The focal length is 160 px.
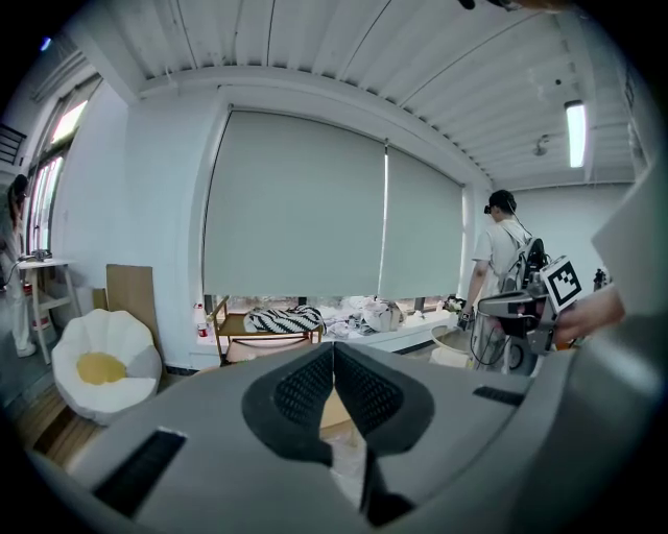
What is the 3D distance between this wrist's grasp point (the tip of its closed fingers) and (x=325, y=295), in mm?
1431

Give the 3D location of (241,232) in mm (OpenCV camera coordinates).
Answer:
(-794, -294, 1201)

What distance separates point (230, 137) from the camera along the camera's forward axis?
103.9cm

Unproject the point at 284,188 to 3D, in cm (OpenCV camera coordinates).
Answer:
(-45.6, -69.7, 127.9)

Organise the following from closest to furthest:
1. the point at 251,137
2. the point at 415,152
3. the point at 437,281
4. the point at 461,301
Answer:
the point at 251,137 → the point at 461,301 → the point at 415,152 → the point at 437,281

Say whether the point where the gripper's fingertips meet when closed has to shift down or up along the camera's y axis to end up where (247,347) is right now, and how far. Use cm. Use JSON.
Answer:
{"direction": "down", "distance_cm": 55.6}

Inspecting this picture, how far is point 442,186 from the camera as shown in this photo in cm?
198.2

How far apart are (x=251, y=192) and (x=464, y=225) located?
3.149 meters

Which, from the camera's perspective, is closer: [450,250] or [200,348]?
[200,348]

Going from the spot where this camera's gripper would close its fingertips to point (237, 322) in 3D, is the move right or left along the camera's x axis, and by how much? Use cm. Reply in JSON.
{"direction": "left", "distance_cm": 67.7}

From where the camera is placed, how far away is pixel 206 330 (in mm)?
1022

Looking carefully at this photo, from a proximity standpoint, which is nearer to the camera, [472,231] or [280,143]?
[280,143]

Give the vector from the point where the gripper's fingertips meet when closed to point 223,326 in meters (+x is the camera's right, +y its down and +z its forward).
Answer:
(-0.726, 0.332, 0.745)

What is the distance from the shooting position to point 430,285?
2.059m

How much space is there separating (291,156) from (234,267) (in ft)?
3.667

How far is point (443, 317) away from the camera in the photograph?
6.715 ft

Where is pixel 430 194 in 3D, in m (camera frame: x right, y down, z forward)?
(1.312, -1.010, 1.901)

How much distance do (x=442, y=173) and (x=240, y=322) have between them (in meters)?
3.092

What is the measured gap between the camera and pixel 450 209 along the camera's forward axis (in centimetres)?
209.0

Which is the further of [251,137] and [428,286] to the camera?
[428,286]

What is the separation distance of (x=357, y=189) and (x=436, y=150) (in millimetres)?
1363

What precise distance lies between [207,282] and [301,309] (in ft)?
2.849

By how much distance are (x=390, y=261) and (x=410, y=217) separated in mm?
621

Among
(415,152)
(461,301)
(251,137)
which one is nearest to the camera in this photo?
(251,137)

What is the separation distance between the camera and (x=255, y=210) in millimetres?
1219

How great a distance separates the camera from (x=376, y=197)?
1.601 m

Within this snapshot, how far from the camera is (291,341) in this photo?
4.003 feet
